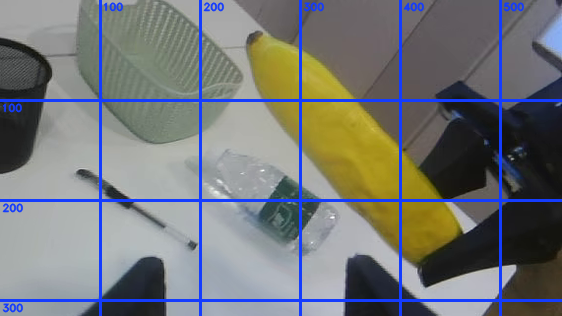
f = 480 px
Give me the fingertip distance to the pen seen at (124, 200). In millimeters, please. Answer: Roughly 415 millimetres.
